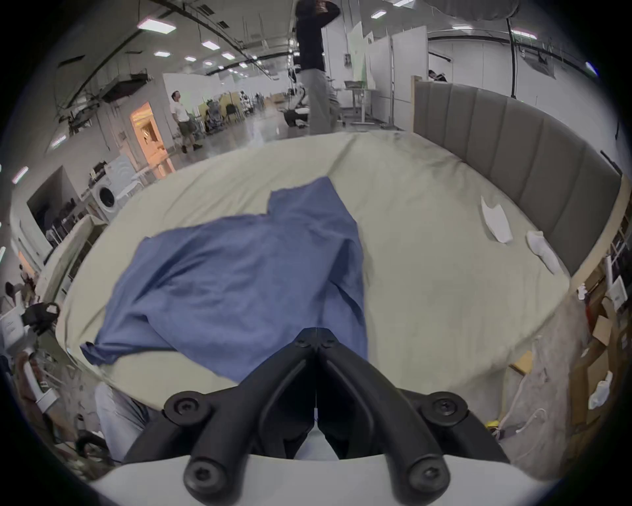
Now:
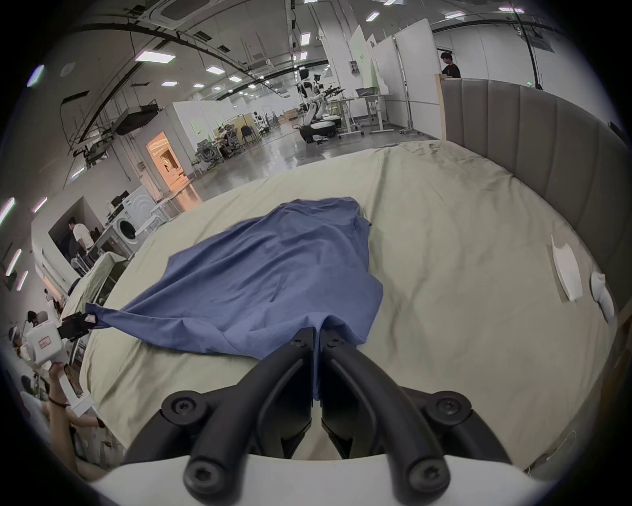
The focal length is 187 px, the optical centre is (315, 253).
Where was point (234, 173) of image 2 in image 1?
[213, 150]
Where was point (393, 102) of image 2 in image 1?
[379, 98]
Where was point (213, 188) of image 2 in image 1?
[189, 162]
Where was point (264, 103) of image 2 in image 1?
[252, 84]
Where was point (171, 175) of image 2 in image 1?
[149, 147]
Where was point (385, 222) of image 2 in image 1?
[339, 176]
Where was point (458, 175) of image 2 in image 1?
[409, 155]
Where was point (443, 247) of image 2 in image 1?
[380, 192]
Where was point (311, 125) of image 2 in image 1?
[296, 109]
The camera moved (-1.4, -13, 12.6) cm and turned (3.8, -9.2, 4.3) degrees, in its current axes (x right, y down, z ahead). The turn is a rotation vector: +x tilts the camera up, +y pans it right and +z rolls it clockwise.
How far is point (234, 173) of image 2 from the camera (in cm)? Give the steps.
Match in image 1: (213, 150)
Lens distortion: too large to triangulate
Depth ~ 354.3 cm
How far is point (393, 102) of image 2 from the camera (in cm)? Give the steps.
Match in image 1: (379, 98)
Lens distortion: too large to triangulate
Depth ~ 257.5 cm
